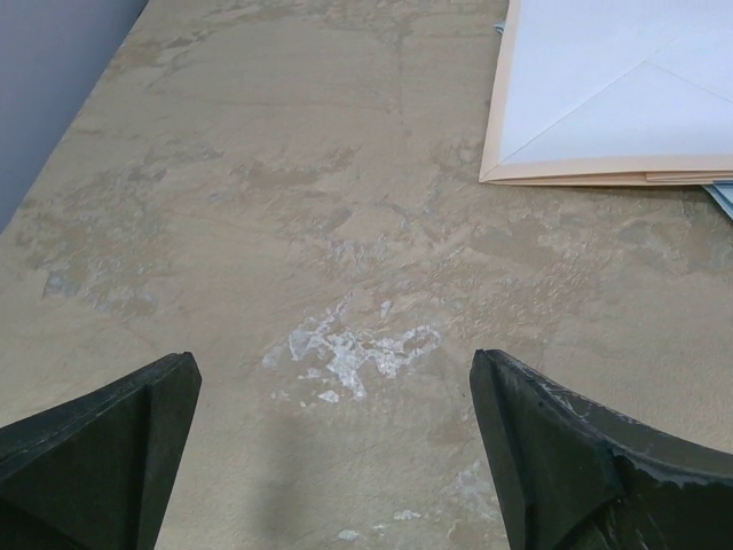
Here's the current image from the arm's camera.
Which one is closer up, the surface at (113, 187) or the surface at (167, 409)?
The surface at (167, 409).
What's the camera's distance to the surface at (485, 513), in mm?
172 millimeters.
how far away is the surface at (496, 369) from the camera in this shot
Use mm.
132 millimeters.
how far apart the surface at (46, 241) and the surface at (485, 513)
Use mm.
270 millimeters.
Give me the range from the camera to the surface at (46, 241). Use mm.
279 millimeters.
